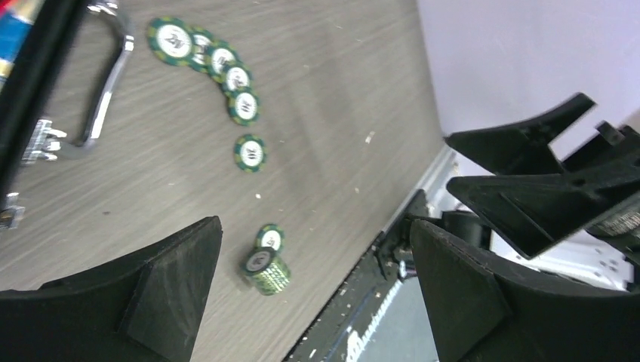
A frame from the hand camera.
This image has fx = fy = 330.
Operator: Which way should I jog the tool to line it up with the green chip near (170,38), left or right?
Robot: left
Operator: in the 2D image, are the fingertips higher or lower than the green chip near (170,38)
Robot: lower
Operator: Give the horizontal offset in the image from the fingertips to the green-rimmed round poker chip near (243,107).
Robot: left: 7.4 cm
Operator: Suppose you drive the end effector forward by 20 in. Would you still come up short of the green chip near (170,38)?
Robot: no
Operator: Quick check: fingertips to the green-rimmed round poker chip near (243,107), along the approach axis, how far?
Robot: 18.8 cm
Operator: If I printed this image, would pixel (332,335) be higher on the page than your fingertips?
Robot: no
